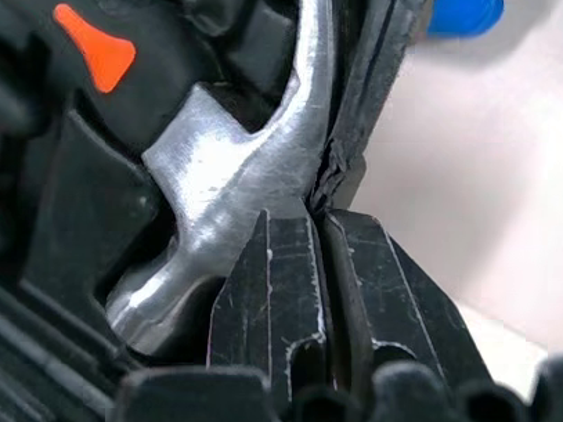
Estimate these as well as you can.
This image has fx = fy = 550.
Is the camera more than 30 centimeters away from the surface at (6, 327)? no
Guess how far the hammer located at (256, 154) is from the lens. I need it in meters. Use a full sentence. From the viewpoint of this photo, the hammer located at (256, 154) is 0.112 meters away.
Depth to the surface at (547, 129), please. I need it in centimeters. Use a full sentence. The depth of the surface at (547, 129) is 25.9 centimeters.
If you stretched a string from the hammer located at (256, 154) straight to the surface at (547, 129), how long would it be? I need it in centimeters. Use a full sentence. The vector from the hammer located at (256, 154) to the surface at (547, 129) has a length of 19.9 centimeters.
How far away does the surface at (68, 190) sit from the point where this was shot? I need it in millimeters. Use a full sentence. Along the camera's viewing axis, the surface at (68, 190) is 145 millimeters out.
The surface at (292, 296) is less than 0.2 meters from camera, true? yes
